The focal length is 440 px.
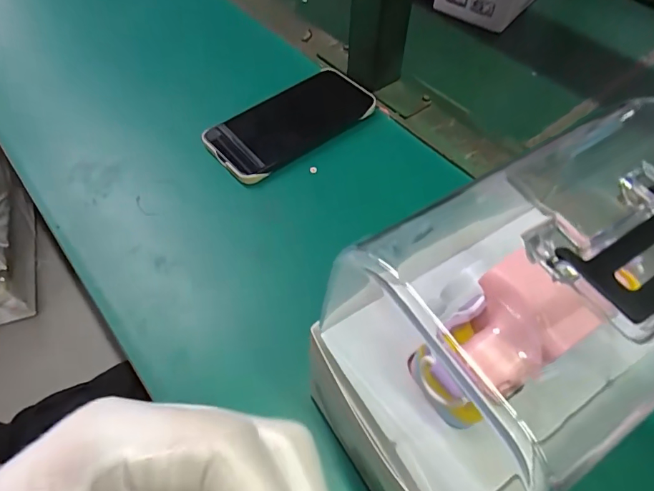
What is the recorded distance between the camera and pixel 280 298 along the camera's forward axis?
473 millimetres

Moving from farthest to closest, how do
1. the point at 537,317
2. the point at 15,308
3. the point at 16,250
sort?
1. the point at 16,250
2. the point at 15,308
3. the point at 537,317

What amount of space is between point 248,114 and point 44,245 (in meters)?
1.070

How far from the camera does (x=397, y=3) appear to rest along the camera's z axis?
0.383 metres

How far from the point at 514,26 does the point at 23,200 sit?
1.227 metres

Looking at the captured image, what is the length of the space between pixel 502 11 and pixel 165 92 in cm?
82.8

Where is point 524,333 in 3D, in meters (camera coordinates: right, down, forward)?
(0.069, 0.031, 0.155)

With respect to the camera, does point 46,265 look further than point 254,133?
Yes

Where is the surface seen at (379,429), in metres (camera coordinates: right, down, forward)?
(0.021, 0.072, 0.174)

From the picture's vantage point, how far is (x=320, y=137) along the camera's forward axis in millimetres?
419

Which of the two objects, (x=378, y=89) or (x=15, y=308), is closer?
(x=378, y=89)

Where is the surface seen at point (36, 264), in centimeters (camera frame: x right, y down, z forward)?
(-79.3, 5.2, 121.0)

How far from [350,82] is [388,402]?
0.350 m

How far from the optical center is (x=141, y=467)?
0.109 m

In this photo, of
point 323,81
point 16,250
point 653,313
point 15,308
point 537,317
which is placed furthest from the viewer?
point 16,250

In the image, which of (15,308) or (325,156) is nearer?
(325,156)

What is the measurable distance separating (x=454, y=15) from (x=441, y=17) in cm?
2.0

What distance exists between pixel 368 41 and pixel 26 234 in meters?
1.172

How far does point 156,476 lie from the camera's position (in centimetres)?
11.0

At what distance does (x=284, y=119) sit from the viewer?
1.394 ft

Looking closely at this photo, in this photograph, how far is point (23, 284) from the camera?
1227 millimetres

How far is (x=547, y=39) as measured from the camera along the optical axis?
0.616 m

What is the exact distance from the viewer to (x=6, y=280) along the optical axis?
1.045 metres
